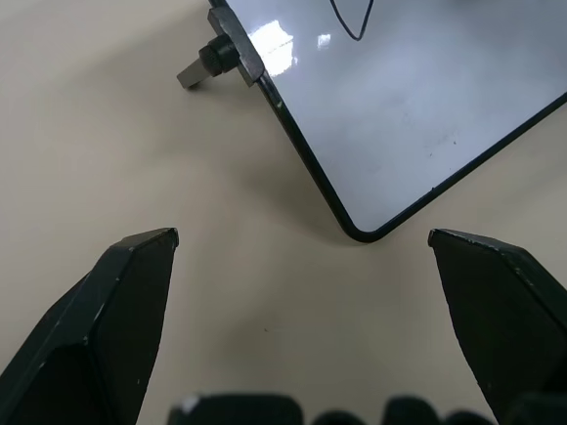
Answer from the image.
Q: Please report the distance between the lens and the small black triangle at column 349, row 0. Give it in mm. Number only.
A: 160
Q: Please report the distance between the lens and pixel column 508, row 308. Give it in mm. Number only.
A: 73
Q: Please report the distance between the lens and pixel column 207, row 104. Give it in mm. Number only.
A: 191
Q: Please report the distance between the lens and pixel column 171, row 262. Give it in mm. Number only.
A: 101
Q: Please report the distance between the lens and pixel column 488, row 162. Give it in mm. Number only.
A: 193
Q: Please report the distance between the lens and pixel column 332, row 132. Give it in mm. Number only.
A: 163
